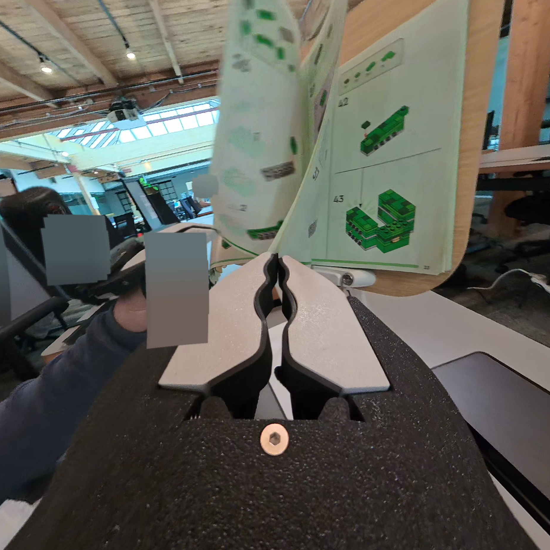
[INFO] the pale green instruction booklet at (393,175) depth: 18.5 cm.
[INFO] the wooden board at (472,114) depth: 14.8 cm.
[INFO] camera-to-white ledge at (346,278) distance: 21.5 cm.
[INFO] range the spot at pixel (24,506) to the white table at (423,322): 51.6 cm.
